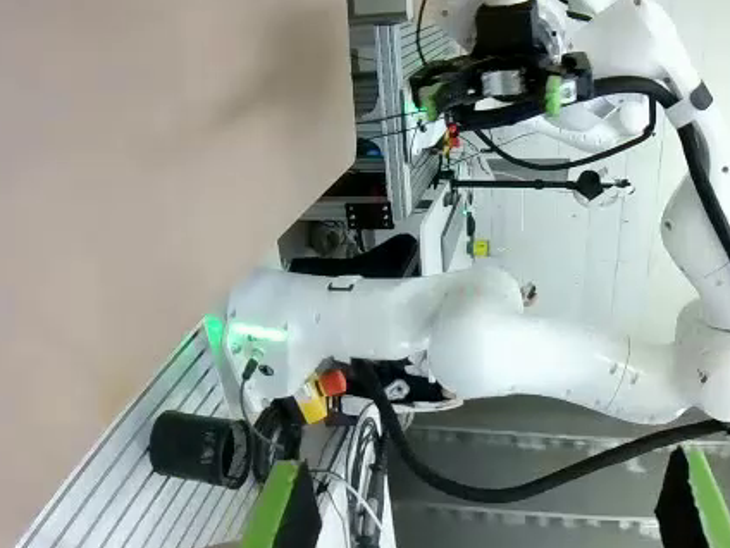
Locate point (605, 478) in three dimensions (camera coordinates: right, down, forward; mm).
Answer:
(1274, 1096, 3043)

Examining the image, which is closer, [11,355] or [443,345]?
[11,355]

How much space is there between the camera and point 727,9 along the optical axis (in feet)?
7.950

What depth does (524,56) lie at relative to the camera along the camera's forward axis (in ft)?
1.631

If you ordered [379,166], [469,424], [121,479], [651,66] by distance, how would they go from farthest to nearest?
[469,424]
[379,166]
[121,479]
[651,66]

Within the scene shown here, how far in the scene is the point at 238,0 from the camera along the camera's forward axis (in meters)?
0.550

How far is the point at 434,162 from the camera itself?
2007 millimetres

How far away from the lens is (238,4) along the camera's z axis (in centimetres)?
55.0

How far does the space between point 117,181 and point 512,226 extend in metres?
3.084

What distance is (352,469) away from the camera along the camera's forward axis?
108.7 centimetres

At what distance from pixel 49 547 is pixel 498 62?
599 millimetres

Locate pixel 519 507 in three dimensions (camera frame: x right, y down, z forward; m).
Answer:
(0.775, 1.198, 2.972)

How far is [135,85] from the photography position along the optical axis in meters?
0.420

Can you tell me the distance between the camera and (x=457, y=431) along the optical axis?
355.5 cm

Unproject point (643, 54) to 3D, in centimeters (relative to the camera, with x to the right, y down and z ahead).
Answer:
(27.1, -22.2, 55.1)

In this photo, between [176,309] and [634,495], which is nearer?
[176,309]

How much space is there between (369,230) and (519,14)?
1.461 m

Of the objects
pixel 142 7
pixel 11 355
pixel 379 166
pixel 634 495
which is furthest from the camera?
pixel 634 495

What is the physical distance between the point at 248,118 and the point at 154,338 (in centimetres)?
24.7

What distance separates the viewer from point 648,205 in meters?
3.040

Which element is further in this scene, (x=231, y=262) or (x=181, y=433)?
(x=181, y=433)

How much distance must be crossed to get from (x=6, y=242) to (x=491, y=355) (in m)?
0.543

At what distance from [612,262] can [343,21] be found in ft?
9.283
